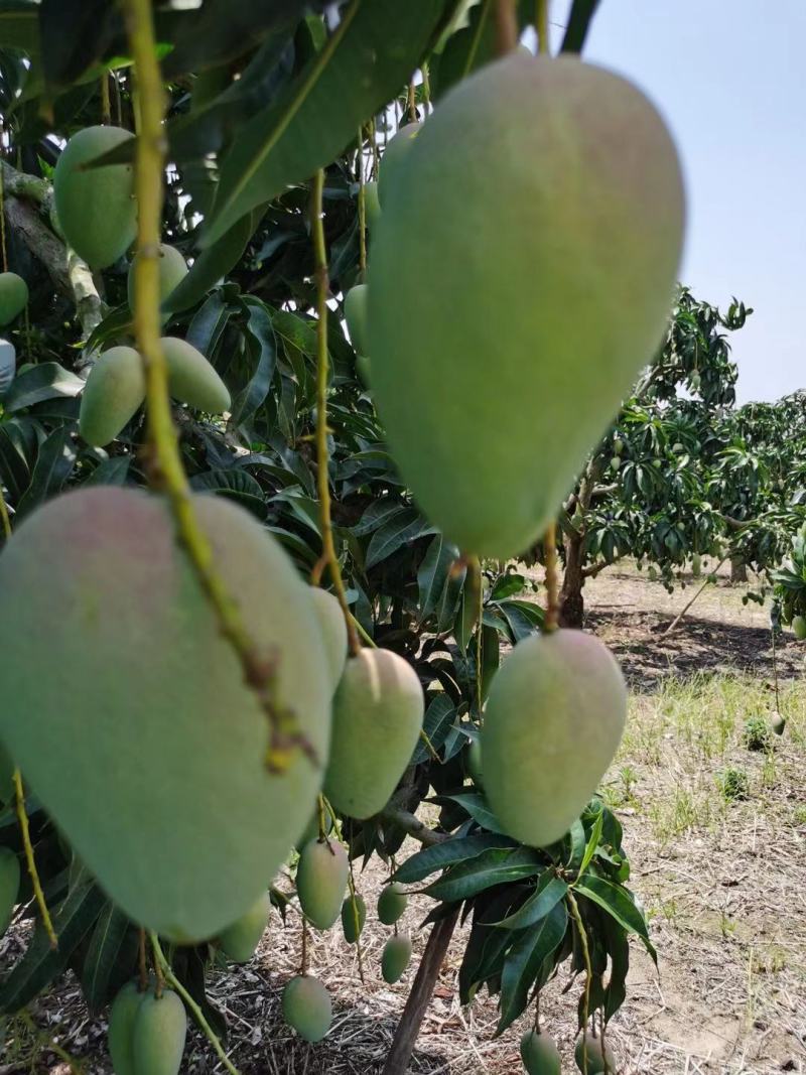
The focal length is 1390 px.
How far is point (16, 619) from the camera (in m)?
0.37
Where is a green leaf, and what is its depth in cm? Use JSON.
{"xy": [529, 963], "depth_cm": 116.7}
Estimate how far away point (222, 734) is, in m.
0.36
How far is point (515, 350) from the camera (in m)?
0.37
